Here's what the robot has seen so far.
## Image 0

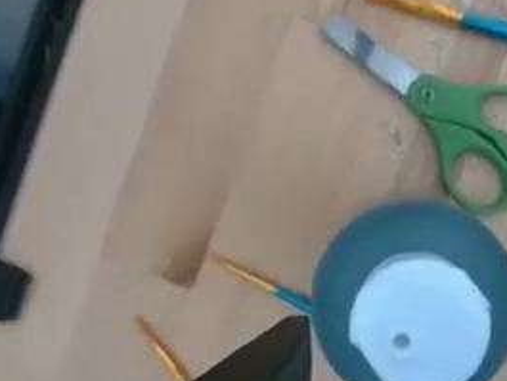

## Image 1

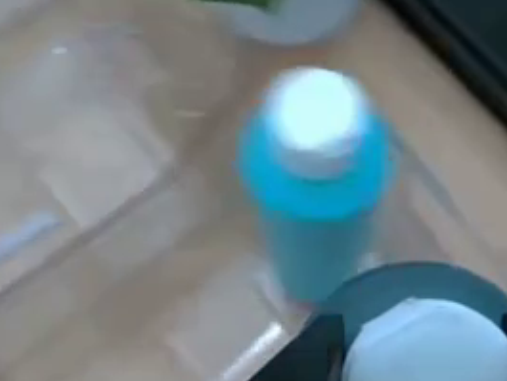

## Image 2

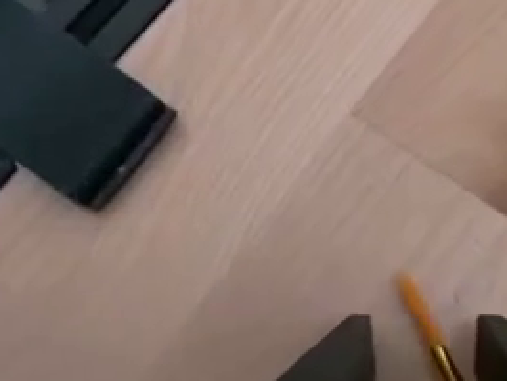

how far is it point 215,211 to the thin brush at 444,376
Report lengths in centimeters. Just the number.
4.1
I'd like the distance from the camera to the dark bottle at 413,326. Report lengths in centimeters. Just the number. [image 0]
11.5
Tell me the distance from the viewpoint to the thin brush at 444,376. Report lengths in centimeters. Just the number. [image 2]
8.3
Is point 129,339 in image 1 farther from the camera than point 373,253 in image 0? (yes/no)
Yes
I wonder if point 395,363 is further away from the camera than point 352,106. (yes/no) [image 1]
No
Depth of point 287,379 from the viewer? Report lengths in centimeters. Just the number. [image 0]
8.3
